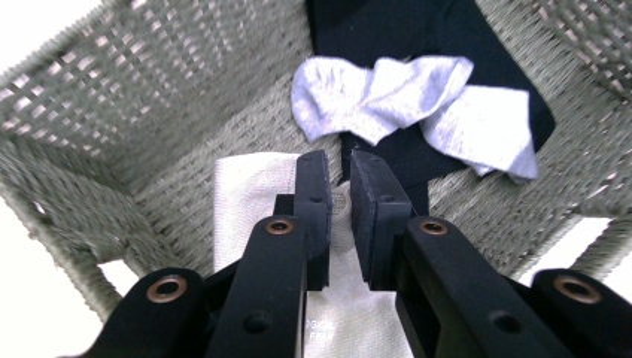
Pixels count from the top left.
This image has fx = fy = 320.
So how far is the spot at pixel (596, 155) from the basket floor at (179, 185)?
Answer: 327 mm.
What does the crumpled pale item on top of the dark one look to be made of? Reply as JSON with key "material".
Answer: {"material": "fabric"}
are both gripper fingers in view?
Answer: Yes, both are visible.
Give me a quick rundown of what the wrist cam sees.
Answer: A black two-finger gripper is reaching down into a grey woven basket. Inside are a few pieces of fabric: a white one under the fingers, a black one toward the back, and a crumpled pale grey one lying on the black.
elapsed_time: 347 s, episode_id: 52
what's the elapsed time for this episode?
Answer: 347 s
